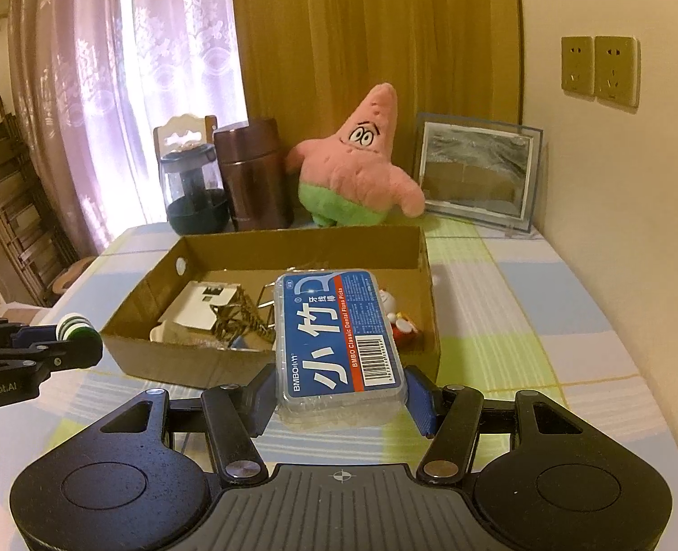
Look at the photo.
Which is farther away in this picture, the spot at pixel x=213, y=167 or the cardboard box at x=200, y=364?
the spot at pixel x=213, y=167
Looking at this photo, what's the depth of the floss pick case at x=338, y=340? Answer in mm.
137 mm
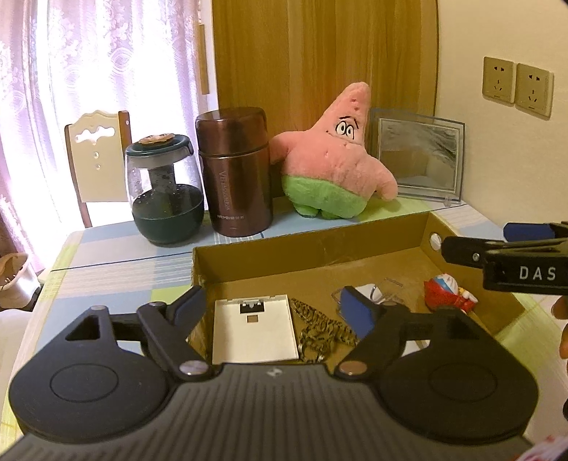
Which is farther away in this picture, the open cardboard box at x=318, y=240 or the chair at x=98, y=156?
the chair
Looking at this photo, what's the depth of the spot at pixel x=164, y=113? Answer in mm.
1095 mm
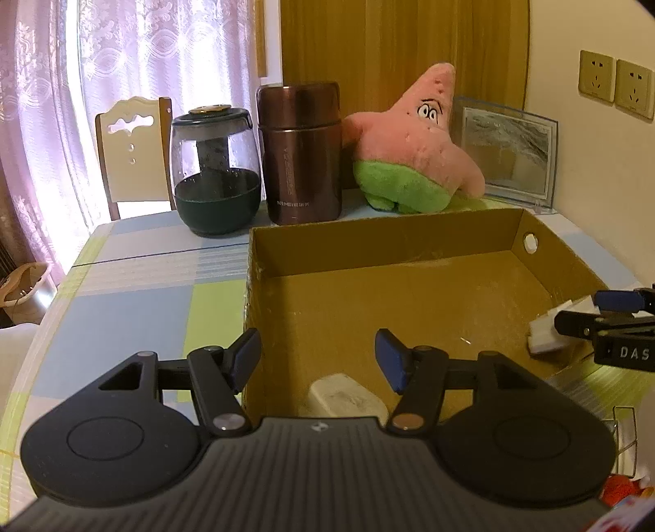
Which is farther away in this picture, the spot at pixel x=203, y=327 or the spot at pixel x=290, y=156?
the spot at pixel x=290, y=156
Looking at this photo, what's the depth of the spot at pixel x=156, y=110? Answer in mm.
810 mm
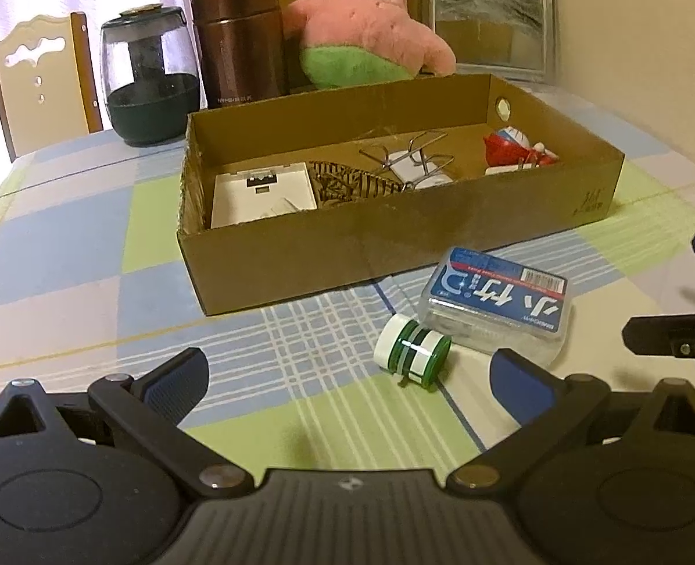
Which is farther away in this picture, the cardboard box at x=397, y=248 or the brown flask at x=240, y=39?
the brown flask
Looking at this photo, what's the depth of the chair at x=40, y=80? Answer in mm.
863 mm
